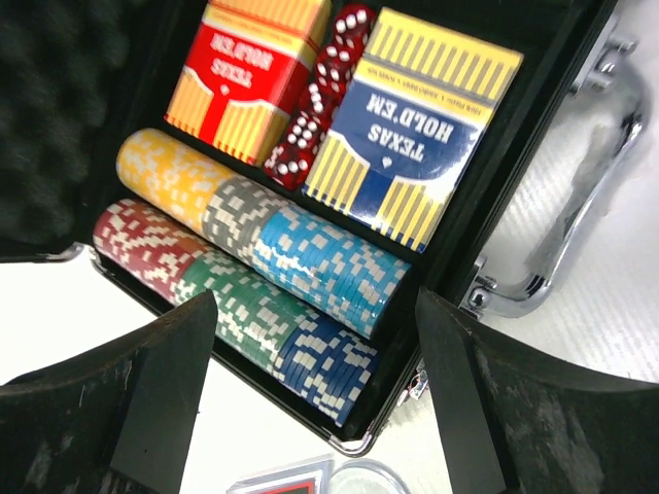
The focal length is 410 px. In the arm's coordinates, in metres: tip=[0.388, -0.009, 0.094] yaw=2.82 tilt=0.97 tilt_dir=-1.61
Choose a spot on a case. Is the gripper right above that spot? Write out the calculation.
Case: at (93, 67)
Spot straight below the gripper: (345, 296)
Offset right in the picture: about -0.135 m
Offset up in the picture: about 0.121 m
Picture right, in the arm's axes = (cos(yaw), sin(yaw)) = (cos(2.82), sin(2.82)) = (-0.949, 0.316)
Picture up, in the arm's axes = (-sin(yaw), cos(yaw)) = (-0.316, -0.949)
Move = offset right * picture right + offset up * picture up = -0.135 * (-0.949, 0.316) + 0.121 * (-0.316, -0.949) = (0.090, -0.157) m
New position = tip + move = (0.388, -0.009) + (0.090, -0.157) = (0.478, -0.166) m
Length of the move = sqrt(0.090^2 + (-0.157)^2) = 0.181 m
Lined up (within 0.02 m)? 0.181 >= 0.02, so no
